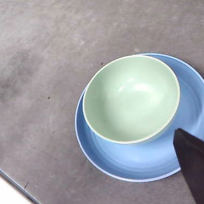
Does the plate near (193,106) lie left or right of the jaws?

Right.

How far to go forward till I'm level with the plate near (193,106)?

208 mm.

